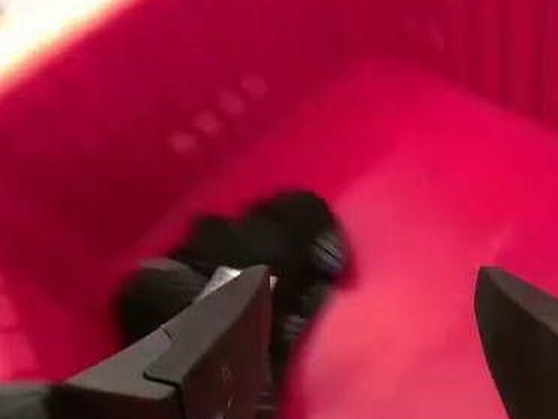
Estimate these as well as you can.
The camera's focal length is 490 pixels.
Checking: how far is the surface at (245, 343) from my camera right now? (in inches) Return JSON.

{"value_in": 3.3}

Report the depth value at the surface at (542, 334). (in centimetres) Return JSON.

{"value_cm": 7.3}

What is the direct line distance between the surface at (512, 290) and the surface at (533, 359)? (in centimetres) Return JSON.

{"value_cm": 1.4}

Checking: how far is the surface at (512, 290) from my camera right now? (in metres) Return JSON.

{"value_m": 0.086}

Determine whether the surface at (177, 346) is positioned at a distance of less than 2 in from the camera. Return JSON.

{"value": false}

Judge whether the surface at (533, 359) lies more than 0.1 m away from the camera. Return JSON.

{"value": false}

